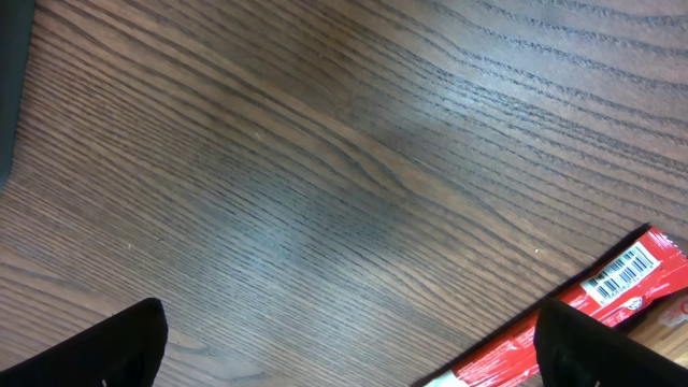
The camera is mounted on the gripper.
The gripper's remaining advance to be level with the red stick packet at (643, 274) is 6.3 cm.
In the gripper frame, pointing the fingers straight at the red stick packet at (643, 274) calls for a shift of 14.6 cm to the right and 3.7 cm down.
